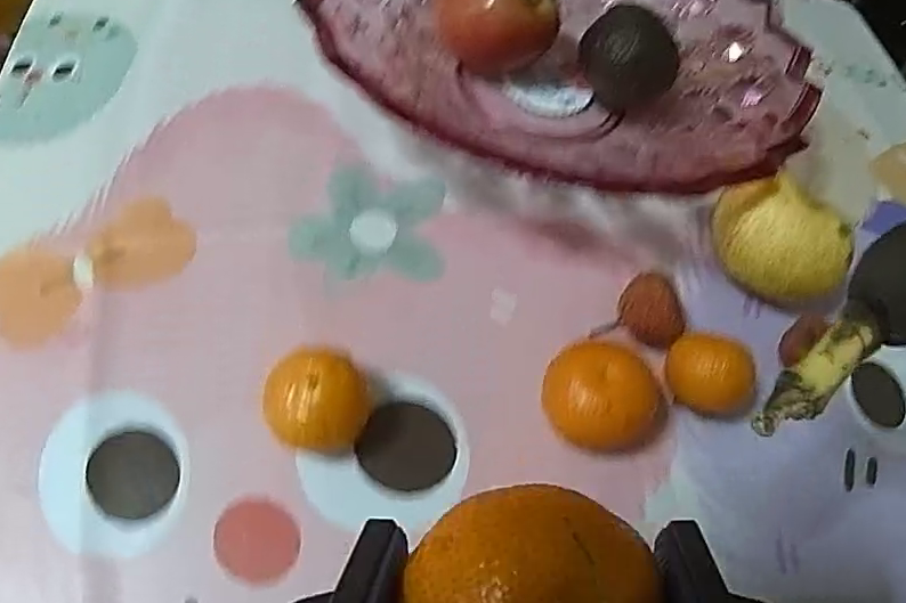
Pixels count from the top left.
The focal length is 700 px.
the dark avocado @ x=629, y=50-the tangerine @ x=318, y=400 closer to camera = The tangerine
depth of the orange @ x=527, y=596 = 9.2 cm
required jaw opening for the tangerine @ x=318, y=400 = 4.1 cm
